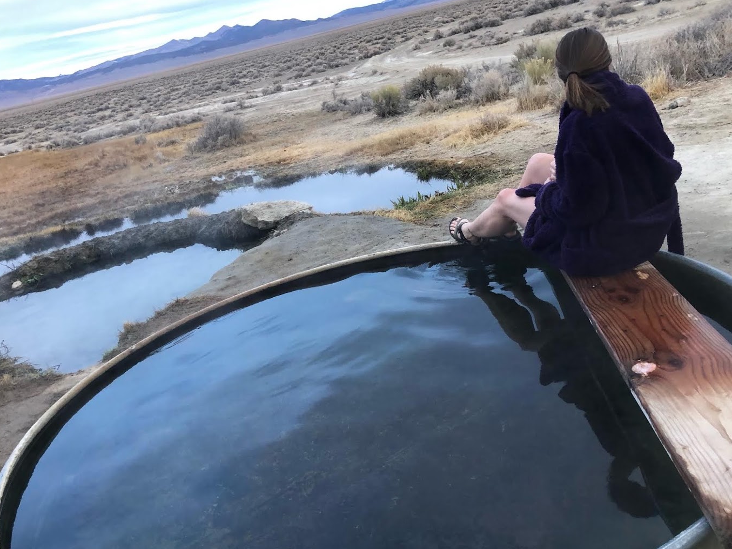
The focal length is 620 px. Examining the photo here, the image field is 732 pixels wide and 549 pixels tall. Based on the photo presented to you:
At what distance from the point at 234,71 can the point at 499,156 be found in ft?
162

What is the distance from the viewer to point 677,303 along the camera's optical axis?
2.22 m

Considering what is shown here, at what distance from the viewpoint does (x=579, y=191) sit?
2.41m

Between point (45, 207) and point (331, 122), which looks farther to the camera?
point (331, 122)

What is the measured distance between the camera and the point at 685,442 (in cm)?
155

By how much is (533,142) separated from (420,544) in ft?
21.6

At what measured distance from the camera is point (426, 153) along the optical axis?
29.7 feet

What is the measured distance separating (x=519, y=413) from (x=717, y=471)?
0.86 meters

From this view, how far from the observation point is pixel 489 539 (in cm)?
178

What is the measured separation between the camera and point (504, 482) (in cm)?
196

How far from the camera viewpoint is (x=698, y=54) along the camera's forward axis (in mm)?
8456

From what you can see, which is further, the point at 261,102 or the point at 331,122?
the point at 261,102

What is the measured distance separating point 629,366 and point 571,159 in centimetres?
84

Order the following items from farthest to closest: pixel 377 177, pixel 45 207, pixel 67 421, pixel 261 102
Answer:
1. pixel 261 102
2. pixel 45 207
3. pixel 377 177
4. pixel 67 421

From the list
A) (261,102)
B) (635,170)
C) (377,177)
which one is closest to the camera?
(635,170)

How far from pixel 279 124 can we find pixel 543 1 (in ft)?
66.2

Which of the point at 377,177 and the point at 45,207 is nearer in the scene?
the point at 377,177

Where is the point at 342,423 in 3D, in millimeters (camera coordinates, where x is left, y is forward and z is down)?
(92, 2451, 589)

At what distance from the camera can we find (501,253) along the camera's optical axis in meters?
3.47

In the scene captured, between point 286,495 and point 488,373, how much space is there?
0.96m

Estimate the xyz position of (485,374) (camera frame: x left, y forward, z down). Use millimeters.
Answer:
(-485, 2545, 407)

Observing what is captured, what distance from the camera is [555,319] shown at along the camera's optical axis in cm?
286

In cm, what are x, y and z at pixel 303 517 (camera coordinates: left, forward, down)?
(20, 199, 78)
